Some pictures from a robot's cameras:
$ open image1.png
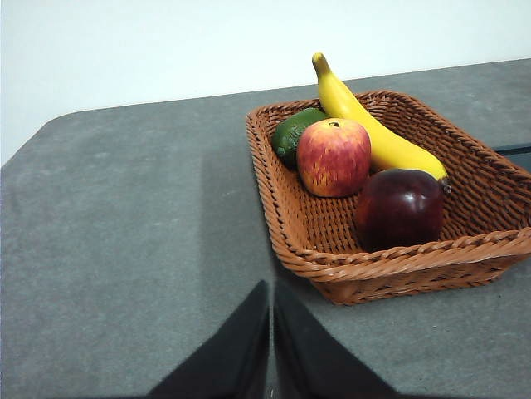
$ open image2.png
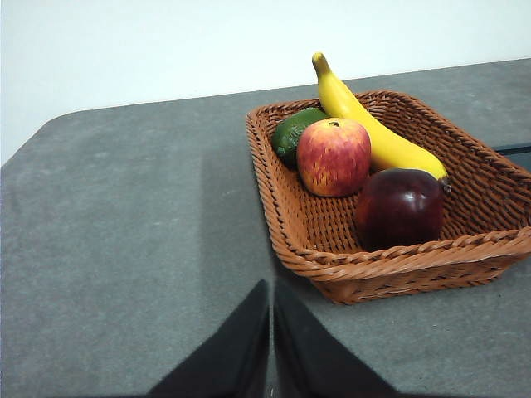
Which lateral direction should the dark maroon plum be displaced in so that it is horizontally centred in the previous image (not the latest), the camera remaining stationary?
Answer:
left
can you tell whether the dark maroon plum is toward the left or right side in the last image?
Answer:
right
